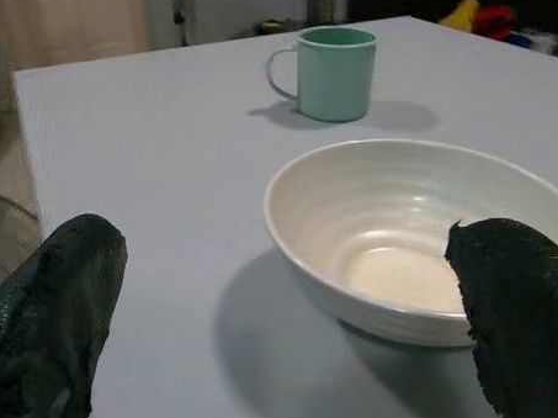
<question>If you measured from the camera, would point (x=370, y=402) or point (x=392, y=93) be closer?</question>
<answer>point (x=370, y=402)</answer>
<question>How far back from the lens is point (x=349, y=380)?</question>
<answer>23.8 centimeters</answer>
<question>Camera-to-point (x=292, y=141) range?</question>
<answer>46.3 centimeters</answer>
